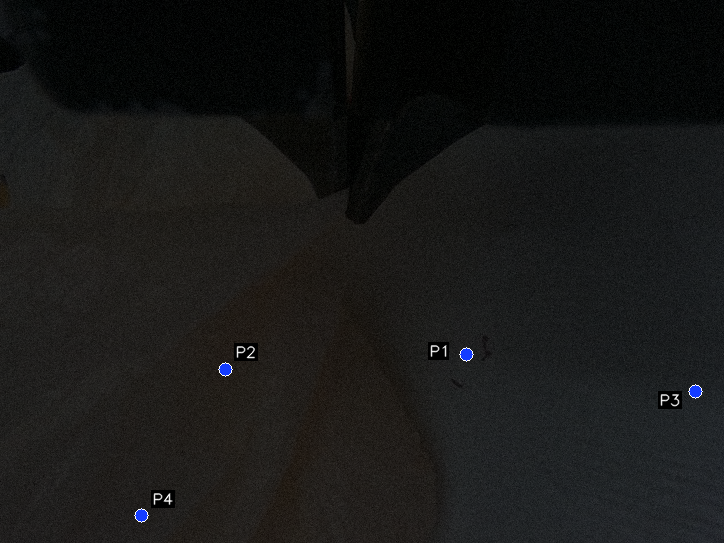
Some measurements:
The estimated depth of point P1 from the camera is 7.0 inches.
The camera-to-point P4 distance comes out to 5.9 inches.
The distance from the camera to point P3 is 5.5 inches.
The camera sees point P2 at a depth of 6.3 inches.
